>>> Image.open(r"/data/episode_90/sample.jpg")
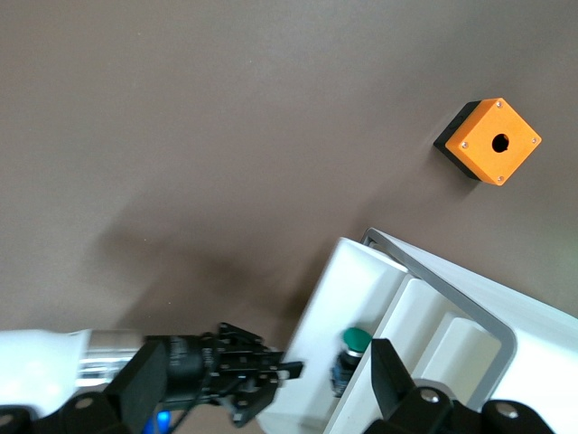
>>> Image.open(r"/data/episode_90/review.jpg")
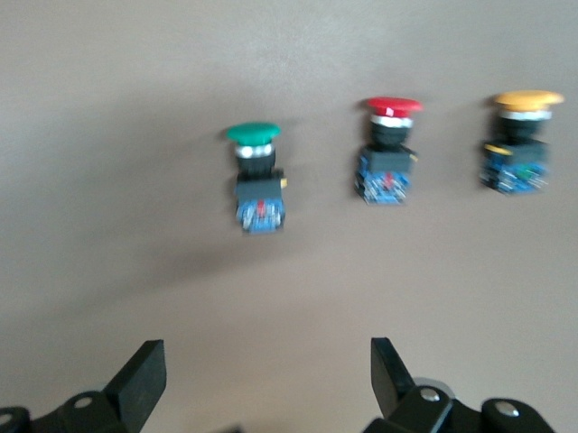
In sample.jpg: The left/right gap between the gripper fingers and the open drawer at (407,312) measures 4.8 inches right.
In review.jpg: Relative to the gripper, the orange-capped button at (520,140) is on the right.
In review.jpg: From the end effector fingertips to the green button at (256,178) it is 5.0 inches.
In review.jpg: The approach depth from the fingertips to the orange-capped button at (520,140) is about 4.6 inches.
